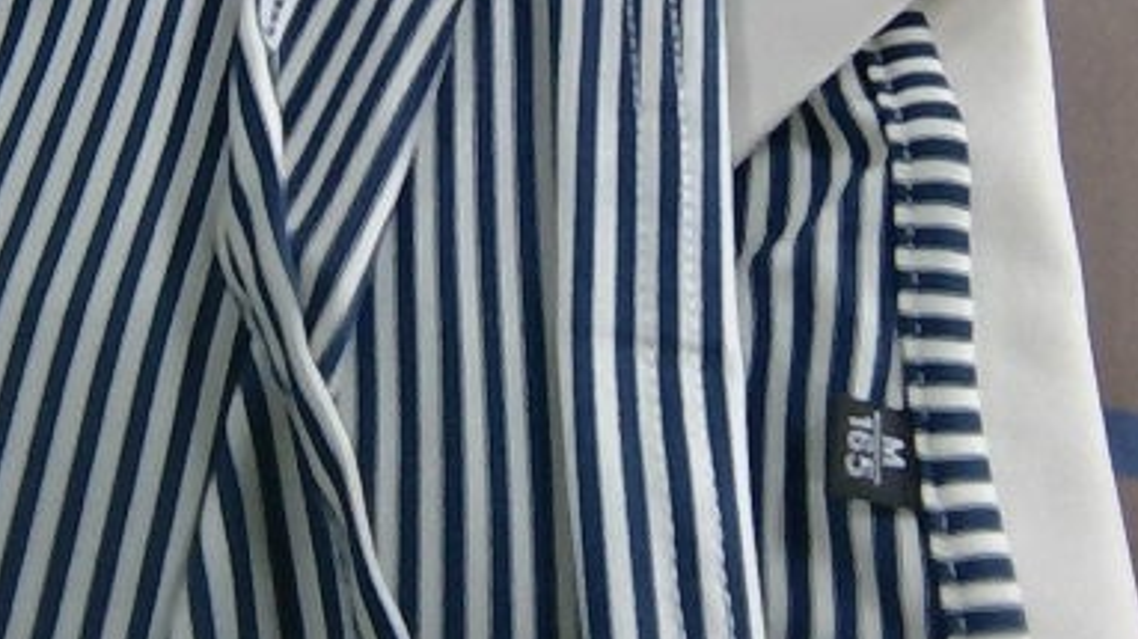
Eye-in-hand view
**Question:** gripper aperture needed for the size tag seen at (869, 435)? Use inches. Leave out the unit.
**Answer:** 0.5

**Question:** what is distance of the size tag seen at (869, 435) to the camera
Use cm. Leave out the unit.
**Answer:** 19.1

